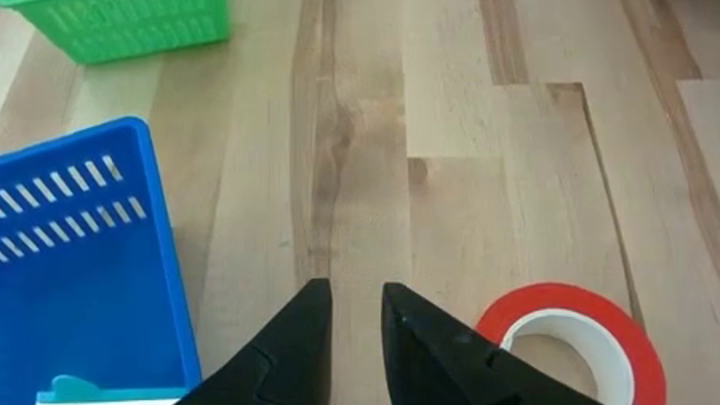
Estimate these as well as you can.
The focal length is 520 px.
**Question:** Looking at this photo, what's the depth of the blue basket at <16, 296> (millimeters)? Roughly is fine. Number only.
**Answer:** 211

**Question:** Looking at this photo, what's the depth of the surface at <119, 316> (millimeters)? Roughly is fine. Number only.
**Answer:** 208

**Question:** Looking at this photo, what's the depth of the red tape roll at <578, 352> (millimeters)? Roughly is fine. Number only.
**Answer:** 204

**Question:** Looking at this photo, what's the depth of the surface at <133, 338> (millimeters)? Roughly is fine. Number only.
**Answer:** 204

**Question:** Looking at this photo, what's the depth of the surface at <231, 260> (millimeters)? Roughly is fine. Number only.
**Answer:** 223

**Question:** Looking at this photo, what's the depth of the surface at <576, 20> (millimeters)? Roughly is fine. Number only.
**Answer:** 291

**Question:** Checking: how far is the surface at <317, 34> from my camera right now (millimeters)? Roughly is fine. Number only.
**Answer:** 289

